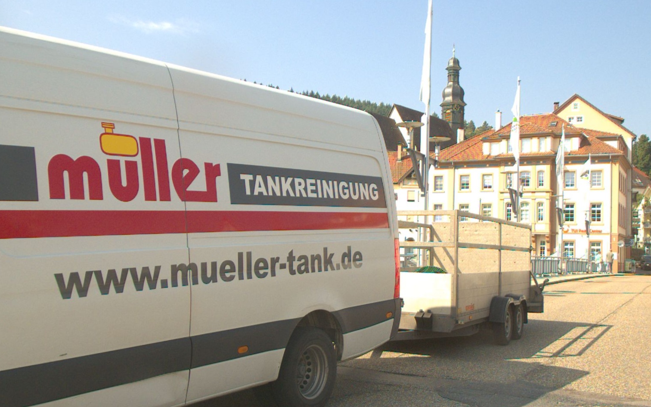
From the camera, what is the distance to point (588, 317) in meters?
13.6

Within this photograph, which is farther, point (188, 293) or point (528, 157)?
point (528, 157)

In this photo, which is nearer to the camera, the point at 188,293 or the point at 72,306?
the point at 72,306

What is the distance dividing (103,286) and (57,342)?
419mm

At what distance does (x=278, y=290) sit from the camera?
531cm

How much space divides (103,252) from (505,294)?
7324mm

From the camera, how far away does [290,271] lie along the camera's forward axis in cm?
546

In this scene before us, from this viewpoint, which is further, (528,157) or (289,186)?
(528,157)

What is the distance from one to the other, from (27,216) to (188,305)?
1.26 meters

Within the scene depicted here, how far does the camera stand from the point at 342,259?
5936mm

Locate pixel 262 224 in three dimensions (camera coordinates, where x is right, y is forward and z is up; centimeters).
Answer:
(-47, 524, -15)

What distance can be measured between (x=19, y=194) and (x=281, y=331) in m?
2.27

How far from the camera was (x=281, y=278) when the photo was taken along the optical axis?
537 cm

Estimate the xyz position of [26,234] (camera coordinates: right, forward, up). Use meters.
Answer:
(-1.59, 3.68, -0.16)

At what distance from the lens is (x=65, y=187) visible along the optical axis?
3.94m

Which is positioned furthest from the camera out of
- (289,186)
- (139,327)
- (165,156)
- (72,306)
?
(289,186)

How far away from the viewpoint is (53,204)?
12.5 ft

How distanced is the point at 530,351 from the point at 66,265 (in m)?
6.99

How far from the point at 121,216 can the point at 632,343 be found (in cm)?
847

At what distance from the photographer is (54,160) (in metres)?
3.86

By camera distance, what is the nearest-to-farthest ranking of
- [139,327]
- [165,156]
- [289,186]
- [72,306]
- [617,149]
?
[72,306], [139,327], [165,156], [289,186], [617,149]

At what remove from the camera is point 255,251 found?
5.16 m

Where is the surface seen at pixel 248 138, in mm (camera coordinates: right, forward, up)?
(-582, 5230, 461)
